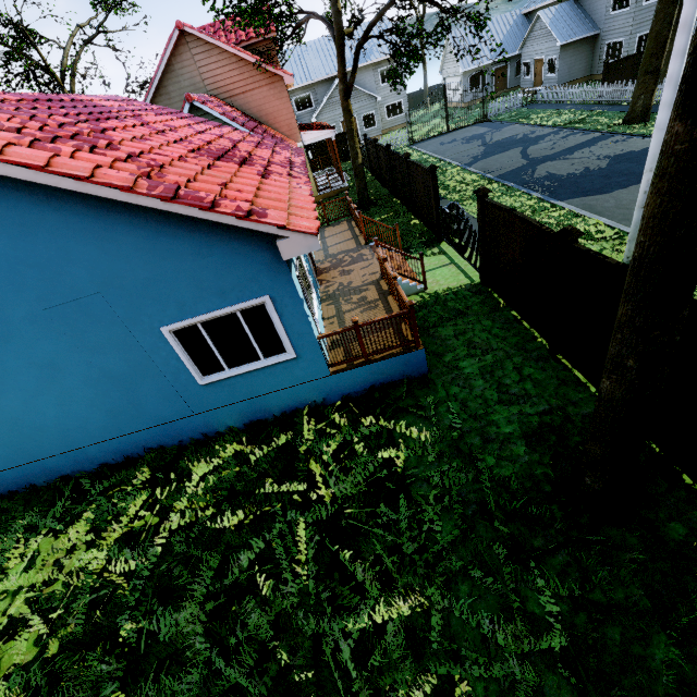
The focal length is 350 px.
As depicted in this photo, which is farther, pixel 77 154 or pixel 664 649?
pixel 77 154

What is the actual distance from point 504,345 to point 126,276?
292 inches

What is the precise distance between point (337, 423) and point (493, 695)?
15.6 feet

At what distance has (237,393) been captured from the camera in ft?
23.6

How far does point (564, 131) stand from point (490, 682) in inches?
1049

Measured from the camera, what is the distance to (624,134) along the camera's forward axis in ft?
57.7

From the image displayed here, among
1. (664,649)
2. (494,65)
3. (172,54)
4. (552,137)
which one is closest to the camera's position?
(664,649)

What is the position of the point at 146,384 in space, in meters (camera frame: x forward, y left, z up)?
(6.78, 3.93, -0.71)

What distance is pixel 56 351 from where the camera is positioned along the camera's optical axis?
6117mm

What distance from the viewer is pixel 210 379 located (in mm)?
6867

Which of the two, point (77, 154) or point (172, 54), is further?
point (172, 54)

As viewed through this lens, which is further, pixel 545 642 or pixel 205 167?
pixel 205 167

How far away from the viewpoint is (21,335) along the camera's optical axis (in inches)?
231

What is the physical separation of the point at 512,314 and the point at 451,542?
5768 mm

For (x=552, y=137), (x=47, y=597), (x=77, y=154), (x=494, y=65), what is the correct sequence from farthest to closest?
(x=494, y=65) > (x=552, y=137) > (x=47, y=597) > (x=77, y=154)

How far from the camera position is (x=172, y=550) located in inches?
240

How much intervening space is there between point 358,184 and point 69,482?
16306 mm

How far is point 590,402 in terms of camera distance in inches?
241

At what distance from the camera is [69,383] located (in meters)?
6.54

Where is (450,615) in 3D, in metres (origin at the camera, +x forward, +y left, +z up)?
(4.25, -1.24, -3.26)

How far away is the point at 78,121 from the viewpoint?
21.3 ft

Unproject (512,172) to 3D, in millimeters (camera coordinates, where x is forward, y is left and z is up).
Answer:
(17469, -8216, 8816)

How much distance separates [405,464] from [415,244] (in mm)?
9385
